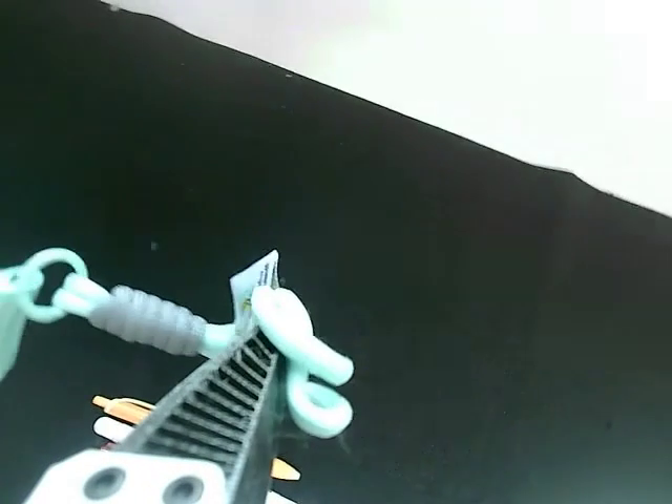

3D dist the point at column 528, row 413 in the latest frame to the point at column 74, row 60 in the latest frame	0.508 meters
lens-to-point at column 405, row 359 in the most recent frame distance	0.363 meters
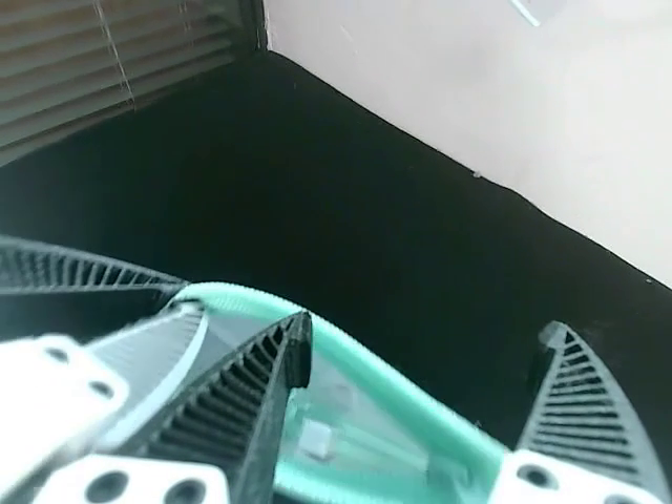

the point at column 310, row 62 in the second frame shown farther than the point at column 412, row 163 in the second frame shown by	0.096 meters
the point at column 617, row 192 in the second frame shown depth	0.375 meters
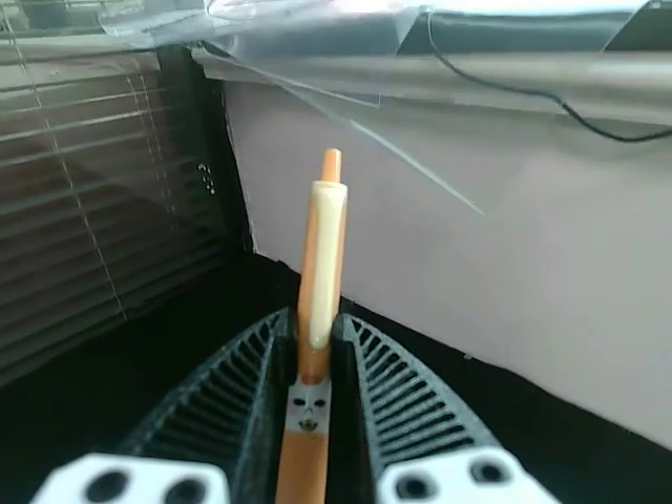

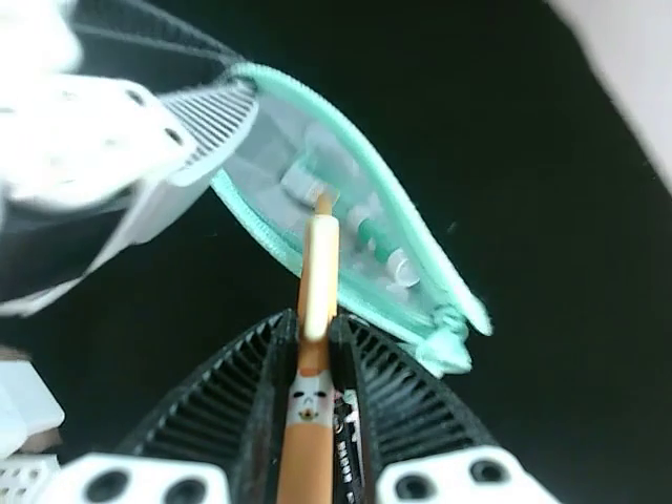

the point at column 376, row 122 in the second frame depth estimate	0.561 meters
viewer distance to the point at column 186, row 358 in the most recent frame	0.308 meters
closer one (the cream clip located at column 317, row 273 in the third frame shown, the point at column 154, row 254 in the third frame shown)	the cream clip located at column 317, row 273 in the third frame shown
